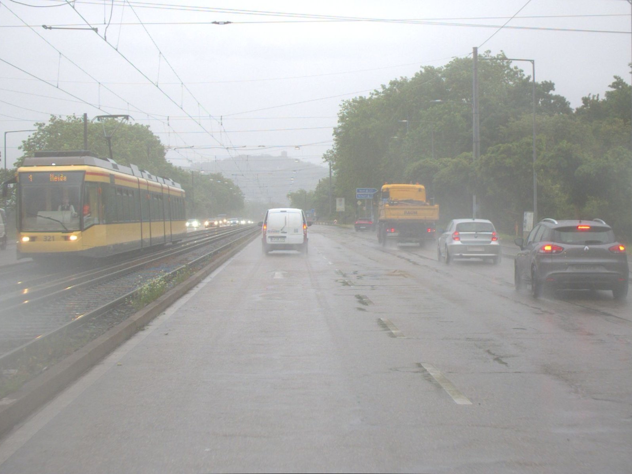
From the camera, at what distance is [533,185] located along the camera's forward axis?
66927 millimetres

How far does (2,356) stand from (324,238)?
34.5 meters

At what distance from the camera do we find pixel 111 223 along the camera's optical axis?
135 ft

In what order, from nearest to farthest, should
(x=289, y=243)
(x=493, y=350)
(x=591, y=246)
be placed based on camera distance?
1. (x=493, y=350)
2. (x=591, y=246)
3. (x=289, y=243)

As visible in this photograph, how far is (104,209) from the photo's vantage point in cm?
4153

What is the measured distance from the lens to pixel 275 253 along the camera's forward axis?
164 ft

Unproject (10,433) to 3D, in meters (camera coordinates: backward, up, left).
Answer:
(-9.12, -1.32, 2.06)

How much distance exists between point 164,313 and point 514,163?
48083mm

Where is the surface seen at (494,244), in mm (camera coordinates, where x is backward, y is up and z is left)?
(-41365, -227, -5453)

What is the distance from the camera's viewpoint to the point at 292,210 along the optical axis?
165ft

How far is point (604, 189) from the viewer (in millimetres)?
54727

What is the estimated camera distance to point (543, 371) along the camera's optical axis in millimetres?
13366

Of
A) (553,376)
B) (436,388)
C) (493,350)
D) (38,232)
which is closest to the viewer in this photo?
(436,388)

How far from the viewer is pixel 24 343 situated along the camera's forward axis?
16.8 metres

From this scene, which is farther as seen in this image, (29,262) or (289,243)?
(289,243)

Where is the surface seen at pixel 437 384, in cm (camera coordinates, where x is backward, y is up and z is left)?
(-1212, -131, -108)

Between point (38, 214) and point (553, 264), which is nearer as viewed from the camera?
point (553, 264)

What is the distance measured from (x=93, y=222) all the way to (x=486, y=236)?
1189cm

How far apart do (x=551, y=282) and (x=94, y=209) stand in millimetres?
20318

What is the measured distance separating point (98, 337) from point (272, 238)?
33893 millimetres

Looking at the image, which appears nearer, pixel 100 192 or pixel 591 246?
pixel 591 246

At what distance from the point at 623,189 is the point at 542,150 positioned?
12.0m

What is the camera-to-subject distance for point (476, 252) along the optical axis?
41.5m
